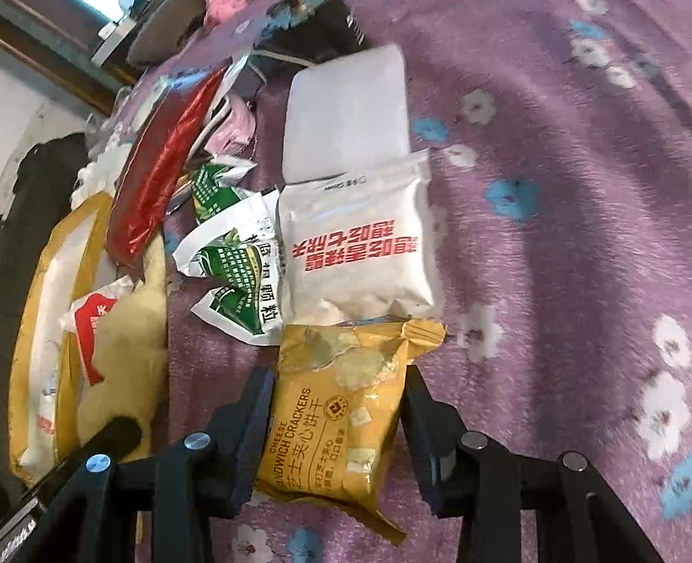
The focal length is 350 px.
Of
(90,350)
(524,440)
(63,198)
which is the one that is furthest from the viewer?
(63,198)

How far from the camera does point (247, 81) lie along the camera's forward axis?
0.738ft

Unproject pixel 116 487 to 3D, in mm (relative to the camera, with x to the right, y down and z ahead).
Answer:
(-55, 49, 59)

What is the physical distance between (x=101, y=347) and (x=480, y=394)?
0.20 meters

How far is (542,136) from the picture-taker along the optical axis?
12.6cm

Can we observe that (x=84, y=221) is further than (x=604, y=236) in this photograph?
Yes

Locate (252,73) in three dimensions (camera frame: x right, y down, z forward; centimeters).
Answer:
(-6.8, -15.4, 22.1)

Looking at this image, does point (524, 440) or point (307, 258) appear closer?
point (524, 440)

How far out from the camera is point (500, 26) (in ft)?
0.52

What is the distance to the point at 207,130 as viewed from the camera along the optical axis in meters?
0.21

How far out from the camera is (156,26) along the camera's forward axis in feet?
1.46

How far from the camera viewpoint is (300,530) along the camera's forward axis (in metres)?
0.12

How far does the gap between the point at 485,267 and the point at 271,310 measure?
9.3cm

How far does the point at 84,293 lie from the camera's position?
0.23m

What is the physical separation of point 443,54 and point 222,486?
0.748ft

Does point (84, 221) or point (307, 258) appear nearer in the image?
point (307, 258)

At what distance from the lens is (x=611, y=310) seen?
0.303ft

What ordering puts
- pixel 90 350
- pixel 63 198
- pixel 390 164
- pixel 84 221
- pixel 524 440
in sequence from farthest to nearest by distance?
pixel 63 198 > pixel 84 221 > pixel 90 350 > pixel 390 164 > pixel 524 440

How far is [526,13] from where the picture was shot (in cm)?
15.1

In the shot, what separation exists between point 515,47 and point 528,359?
16.7cm

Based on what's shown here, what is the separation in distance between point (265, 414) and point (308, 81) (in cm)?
17.7

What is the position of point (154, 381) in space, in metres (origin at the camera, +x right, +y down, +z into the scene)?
(-0.108, 0.057, 0.172)

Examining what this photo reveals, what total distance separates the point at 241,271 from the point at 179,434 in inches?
4.10
